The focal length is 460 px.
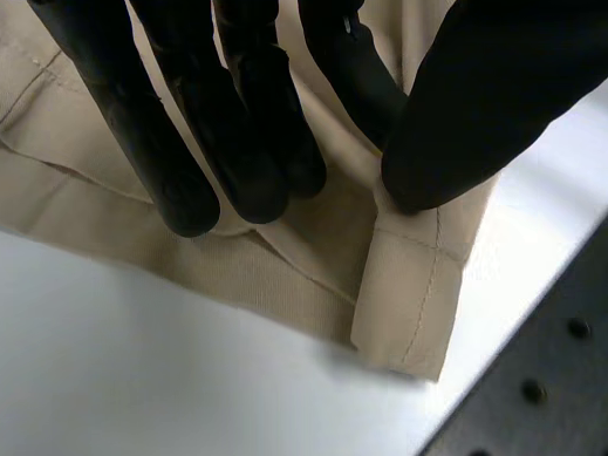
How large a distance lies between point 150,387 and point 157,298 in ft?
0.136

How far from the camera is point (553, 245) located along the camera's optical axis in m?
0.226

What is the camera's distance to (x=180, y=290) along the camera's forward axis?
226 mm

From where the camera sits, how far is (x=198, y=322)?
21.9 centimetres

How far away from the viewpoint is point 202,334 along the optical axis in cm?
21.6

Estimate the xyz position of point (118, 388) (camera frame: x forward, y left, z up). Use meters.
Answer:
(0.207, 0.083, -0.072)

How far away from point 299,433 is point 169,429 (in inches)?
2.20

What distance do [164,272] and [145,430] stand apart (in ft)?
0.237

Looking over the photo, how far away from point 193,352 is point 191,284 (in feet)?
0.108

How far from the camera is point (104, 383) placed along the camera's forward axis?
20.8 cm

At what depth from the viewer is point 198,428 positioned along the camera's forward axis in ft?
0.648

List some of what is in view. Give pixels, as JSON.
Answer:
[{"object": "leg hem", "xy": [405, 294]}]

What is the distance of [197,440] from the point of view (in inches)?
7.69

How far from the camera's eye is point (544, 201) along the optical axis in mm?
238

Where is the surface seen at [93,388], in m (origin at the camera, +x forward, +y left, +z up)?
(0.207, 0.095, -0.072)
